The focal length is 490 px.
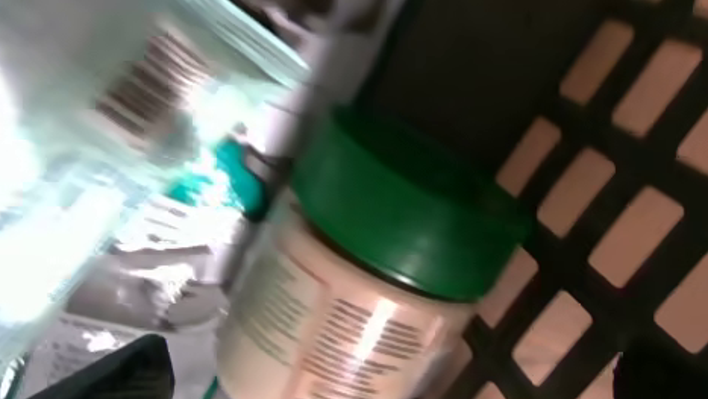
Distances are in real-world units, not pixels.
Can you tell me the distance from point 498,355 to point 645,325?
0.046m

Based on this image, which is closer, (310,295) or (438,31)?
(310,295)

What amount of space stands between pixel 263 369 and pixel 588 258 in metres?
0.092

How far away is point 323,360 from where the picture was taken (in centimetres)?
12.4

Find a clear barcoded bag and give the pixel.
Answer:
(68, 128)

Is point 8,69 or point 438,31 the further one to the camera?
point 438,31

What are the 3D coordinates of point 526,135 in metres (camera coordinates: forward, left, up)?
(0.159, -0.057, 0.021)

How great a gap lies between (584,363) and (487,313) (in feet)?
0.115

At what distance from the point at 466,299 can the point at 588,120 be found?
0.065 metres

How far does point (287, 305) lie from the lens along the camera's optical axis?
4.93 inches

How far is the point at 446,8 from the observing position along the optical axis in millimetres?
146

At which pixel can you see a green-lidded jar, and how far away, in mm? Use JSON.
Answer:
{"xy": [355, 293], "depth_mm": 118}

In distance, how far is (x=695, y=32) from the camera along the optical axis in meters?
0.120

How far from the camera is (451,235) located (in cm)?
11.6

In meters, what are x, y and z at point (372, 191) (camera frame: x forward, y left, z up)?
(0.114, -0.004, 0.002)

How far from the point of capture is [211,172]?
147 mm

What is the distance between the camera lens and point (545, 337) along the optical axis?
135 millimetres

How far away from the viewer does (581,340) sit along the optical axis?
0.126 metres
